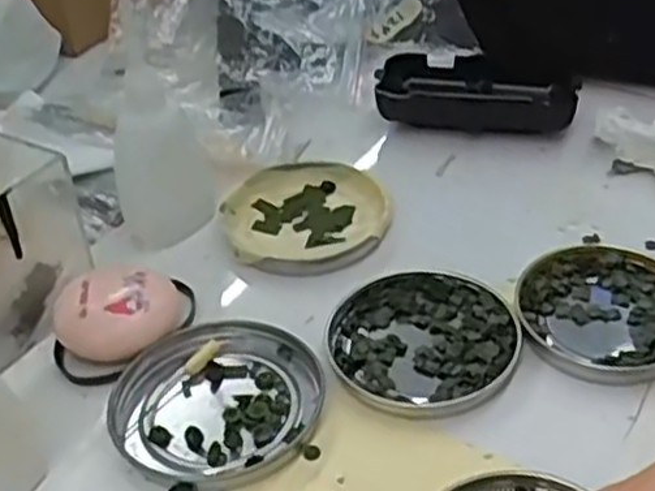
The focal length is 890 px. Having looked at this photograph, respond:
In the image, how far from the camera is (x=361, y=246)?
0.418 meters

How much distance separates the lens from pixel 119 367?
370 mm

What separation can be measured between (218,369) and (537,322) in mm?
135

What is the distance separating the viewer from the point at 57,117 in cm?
51.1

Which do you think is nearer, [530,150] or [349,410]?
[349,410]

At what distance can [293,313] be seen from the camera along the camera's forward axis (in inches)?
15.69

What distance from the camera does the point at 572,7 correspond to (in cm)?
65.0

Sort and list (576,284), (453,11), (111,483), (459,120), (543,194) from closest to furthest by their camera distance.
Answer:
(111,483) < (576,284) < (543,194) < (459,120) < (453,11)

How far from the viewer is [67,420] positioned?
362mm

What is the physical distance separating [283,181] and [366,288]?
9.7cm

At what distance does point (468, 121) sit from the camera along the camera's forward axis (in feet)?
1.669

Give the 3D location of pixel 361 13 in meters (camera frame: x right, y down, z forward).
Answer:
(0.022, -0.143, 0.560)

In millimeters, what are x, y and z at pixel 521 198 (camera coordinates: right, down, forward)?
(99, -24, 449)

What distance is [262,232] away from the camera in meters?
0.440

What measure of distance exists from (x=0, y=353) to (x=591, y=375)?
243mm

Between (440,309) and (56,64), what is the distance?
0.325 m

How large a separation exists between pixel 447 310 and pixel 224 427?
4.25 inches

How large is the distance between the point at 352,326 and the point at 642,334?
0.406ft

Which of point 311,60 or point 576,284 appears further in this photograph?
point 311,60

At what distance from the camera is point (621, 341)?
365 mm

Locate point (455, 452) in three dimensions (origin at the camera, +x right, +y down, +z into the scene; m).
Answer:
(0.048, 0.078, 0.332)

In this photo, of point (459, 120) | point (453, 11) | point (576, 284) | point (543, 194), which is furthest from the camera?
point (453, 11)
